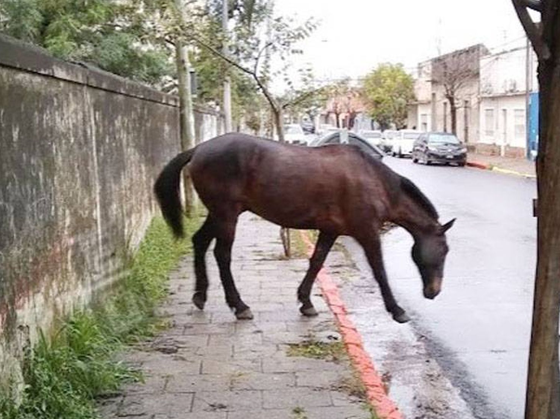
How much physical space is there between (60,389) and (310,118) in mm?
11826

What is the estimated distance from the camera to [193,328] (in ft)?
23.8

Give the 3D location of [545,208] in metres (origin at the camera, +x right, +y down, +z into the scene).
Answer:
(0.83, 0.00, 2.66)

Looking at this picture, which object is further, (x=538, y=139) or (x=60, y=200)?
(x=60, y=200)

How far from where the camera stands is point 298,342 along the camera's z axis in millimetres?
6754

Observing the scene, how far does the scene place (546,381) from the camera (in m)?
2.81

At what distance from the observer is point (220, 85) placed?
736 inches

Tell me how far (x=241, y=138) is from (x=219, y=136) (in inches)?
14.6

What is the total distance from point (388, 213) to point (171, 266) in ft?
11.9

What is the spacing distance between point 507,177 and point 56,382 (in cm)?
2624

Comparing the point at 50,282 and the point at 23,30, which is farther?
the point at 23,30

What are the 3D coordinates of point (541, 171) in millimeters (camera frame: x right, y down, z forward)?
(841, -122, 2712)

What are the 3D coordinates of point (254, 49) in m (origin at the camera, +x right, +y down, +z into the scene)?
(-0.39, -2.46, 12.98)

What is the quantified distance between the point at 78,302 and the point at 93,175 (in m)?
1.43

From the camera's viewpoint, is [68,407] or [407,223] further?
[407,223]

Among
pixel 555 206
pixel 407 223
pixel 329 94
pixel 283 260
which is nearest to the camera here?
pixel 555 206

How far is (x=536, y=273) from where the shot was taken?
2.81 metres

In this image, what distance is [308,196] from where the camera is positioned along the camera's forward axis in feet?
24.5

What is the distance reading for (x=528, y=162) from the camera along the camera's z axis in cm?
3543

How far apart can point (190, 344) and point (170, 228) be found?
1692mm

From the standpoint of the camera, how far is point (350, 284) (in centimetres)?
982

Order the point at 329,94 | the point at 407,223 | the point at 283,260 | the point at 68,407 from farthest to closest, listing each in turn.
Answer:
the point at 329,94, the point at 283,260, the point at 407,223, the point at 68,407

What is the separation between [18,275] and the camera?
15.6 feet
